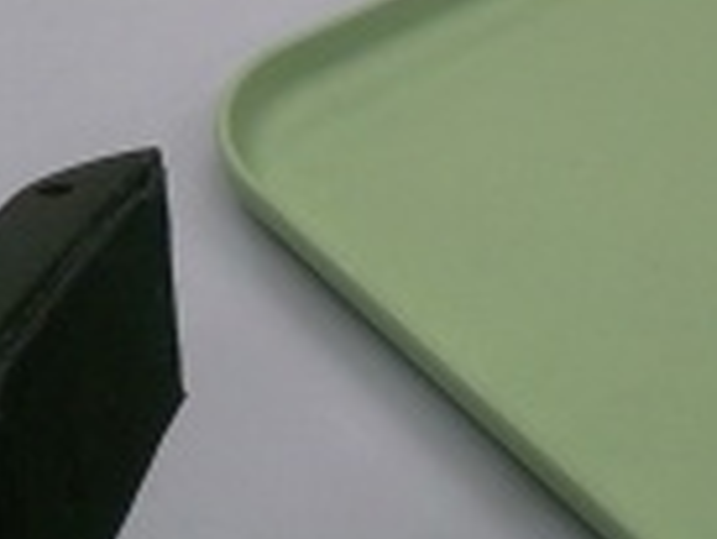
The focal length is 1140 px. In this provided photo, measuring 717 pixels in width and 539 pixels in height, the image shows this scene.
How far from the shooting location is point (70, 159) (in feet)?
0.866

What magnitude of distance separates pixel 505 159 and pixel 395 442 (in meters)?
0.077

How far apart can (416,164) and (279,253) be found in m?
0.038

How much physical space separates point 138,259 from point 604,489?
13.0cm

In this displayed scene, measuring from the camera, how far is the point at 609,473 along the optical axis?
204 mm

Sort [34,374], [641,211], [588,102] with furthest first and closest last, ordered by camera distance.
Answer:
[588,102]
[641,211]
[34,374]

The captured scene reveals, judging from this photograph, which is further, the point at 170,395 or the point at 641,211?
the point at 641,211

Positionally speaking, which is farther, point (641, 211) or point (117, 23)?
point (117, 23)

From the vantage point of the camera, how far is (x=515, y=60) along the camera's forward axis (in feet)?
0.929

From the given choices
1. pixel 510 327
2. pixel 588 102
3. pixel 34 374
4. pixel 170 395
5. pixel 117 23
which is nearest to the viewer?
pixel 34 374

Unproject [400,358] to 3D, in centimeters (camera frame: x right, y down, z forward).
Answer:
(0.9, 1.8, 22.8)

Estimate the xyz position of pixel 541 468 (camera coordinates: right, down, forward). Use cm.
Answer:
(3.3, 3.5, 20.2)

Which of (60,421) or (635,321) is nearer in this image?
(60,421)

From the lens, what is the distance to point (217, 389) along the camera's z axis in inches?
8.76

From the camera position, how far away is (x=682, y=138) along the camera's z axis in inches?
10.49

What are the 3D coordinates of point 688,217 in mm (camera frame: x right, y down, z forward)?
(74, -12, 249)

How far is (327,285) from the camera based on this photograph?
24.0 centimetres

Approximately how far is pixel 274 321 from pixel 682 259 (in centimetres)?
8.8

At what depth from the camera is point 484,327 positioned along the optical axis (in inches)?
8.91

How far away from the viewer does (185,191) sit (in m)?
0.258

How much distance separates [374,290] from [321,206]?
0.106ft

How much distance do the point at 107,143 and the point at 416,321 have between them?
9.3cm

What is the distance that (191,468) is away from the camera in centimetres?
21.1
